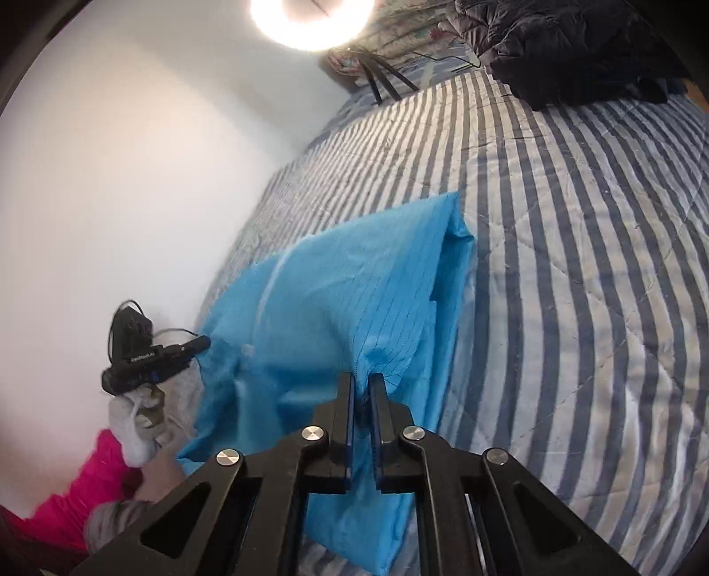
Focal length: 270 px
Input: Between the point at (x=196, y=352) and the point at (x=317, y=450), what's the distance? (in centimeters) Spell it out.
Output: thirty-one centimetres
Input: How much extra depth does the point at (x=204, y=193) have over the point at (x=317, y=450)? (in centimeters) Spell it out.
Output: fifty-two centimetres
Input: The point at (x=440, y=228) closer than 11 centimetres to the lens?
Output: no
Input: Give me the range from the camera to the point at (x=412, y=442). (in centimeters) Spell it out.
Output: seven centimetres
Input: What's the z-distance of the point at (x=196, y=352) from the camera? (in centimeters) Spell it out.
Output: thirty-one centimetres
